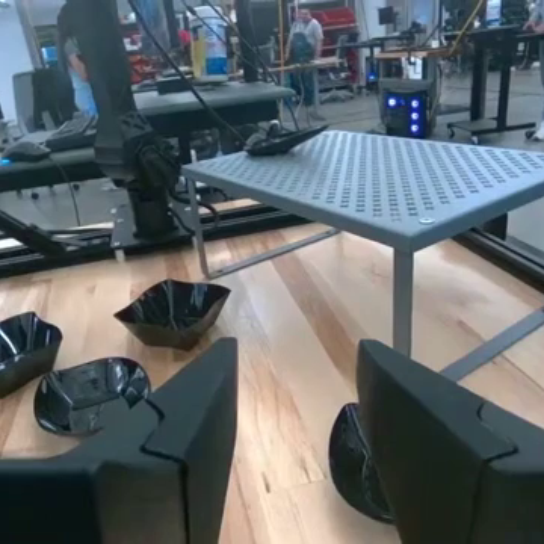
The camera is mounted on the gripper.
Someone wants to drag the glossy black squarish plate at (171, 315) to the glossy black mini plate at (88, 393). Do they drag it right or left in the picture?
left
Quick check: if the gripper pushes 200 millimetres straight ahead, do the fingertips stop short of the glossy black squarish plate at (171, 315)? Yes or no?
yes
